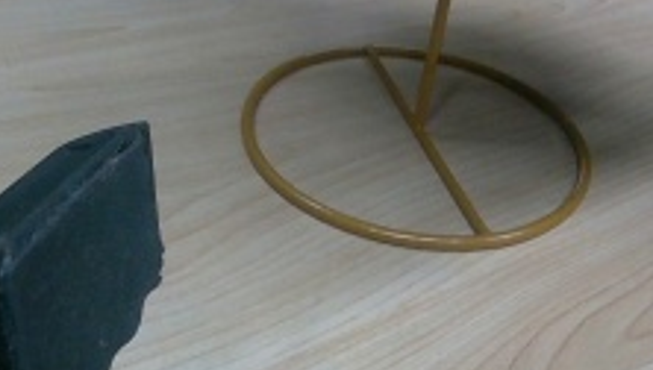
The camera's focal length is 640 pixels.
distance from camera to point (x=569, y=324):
21.4 cm
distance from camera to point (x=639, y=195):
27.4 cm
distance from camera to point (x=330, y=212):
24.3 cm
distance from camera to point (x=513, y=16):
42.1 cm
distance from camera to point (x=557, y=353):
20.4 cm
